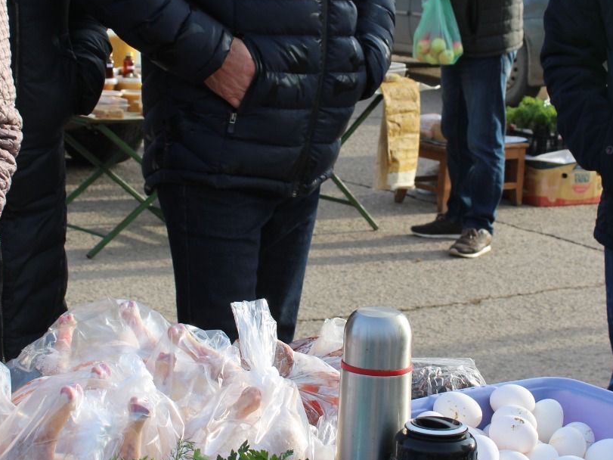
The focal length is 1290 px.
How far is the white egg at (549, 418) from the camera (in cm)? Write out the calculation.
Endpoints: (541, 399), (548, 443)
Actual size: about 7.7 cm
Size in pixels = sqrt((548 - 541)^2 + (443 - 399)^2) = 45 px
Depth = focal length * actual size / size in pixels = 1290 * 7.7 / 45 = 220.7 cm
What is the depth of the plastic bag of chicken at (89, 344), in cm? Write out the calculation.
Endpoints: (10, 362), (169, 325)
Actual size: about 29.8 cm
Size in pixels = sqrt((169 - 10)^2 + (362 - 325)^2) = 163 px
Depth = focal length * actual size / size in pixels = 1290 * 29.8 / 163 = 235.8 cm
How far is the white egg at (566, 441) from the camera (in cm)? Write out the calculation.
Endpoints: (548, 443), (588, 443)
Actual size: about 6.7 cm
Size in pixels = 588 - 548 = 40 px
Depth = focal length * actual size / size in pixels = 1290 * 6.7 / 40 = 216.1 cm
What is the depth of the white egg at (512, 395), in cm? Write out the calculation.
Endpoints: (489, 401), (535, 401)
Actual size: about 8.2 cm
Size in pixels = 535 - 489 = 46 px
Depth = focal length * actual size / size in pixels = 1290 * 8.2 / 46 = 230.0 cm
